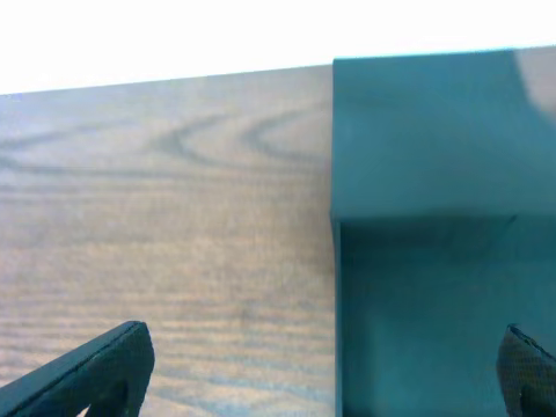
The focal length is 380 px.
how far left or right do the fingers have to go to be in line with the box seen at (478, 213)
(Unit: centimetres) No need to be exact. 11 cm to the right.
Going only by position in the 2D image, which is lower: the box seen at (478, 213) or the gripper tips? The gripper tips.
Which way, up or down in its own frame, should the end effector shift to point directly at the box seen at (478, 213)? Down.
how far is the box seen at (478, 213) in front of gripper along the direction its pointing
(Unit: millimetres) ~156 mm.
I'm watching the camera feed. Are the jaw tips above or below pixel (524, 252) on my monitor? Below.
